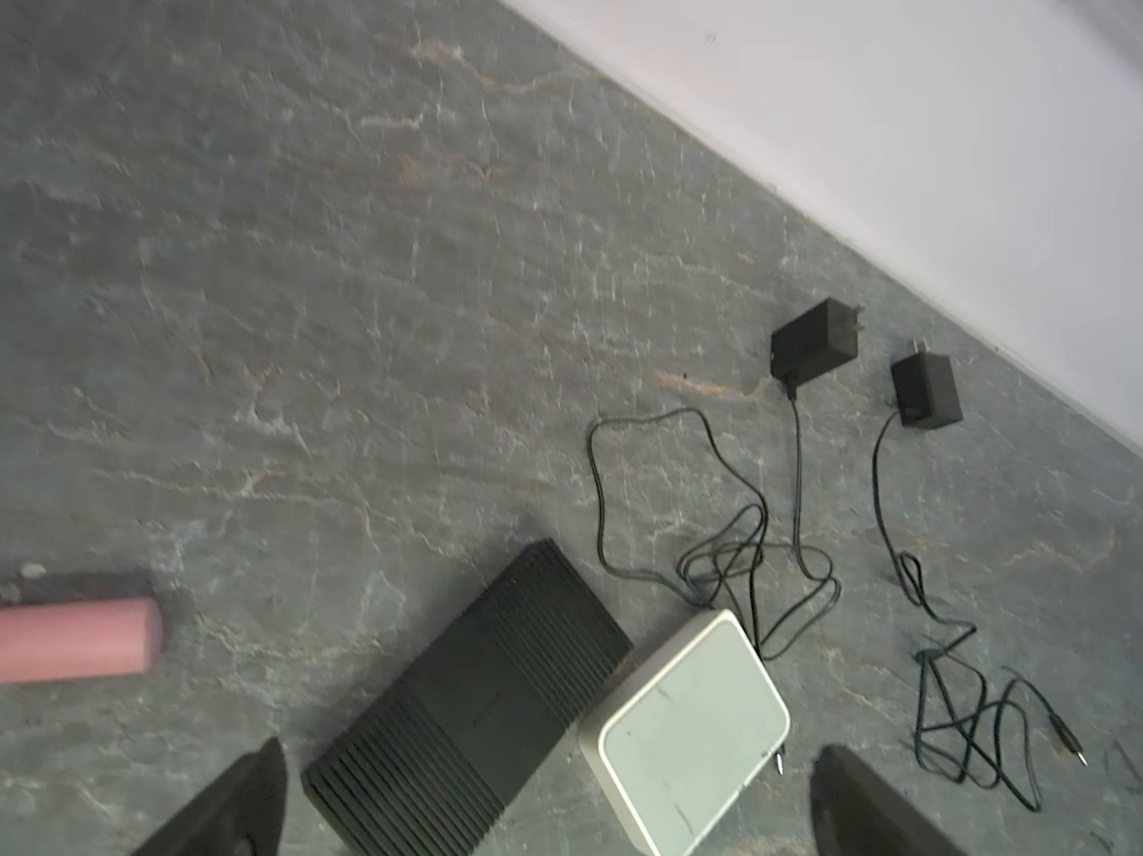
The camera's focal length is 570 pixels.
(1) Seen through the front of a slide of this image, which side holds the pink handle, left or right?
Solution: Left
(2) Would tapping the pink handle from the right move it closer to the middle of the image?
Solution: No
